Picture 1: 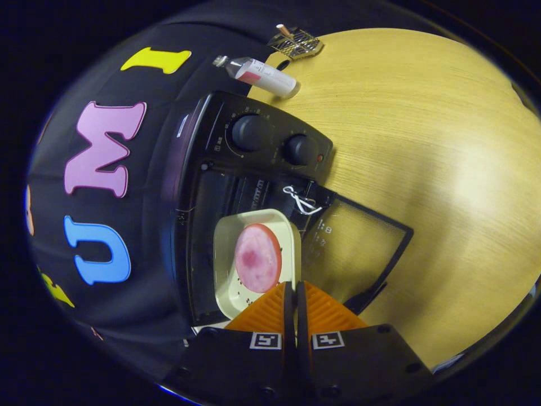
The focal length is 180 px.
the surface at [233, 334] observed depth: 64 mm
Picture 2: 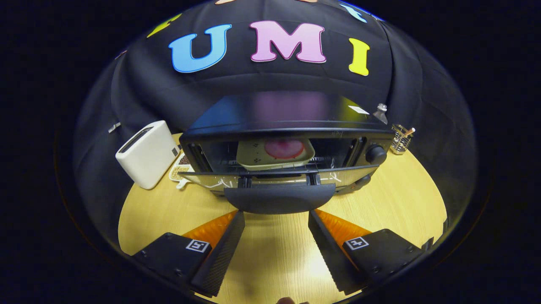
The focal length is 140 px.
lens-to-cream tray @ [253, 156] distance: 262 mm
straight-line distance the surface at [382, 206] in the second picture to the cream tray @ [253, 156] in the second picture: 324 mm
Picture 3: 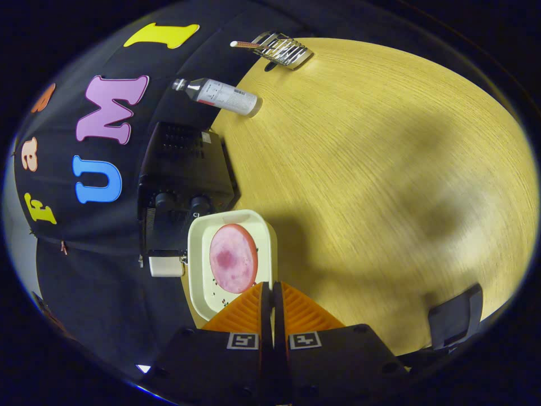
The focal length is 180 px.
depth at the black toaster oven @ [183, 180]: 276 mm
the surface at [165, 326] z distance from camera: 668 mm
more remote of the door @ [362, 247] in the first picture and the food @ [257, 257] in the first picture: the door
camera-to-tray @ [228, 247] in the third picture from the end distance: 215 mm
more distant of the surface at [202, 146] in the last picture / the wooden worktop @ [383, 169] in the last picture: the surface at [202, 146] in the last picture
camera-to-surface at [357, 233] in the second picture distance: 80 mm
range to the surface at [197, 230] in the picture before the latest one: 89 mm
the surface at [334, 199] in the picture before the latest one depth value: 271 mm
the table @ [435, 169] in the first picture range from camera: 144 mm
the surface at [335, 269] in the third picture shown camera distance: 199 mm
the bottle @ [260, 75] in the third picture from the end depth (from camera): 262 mm
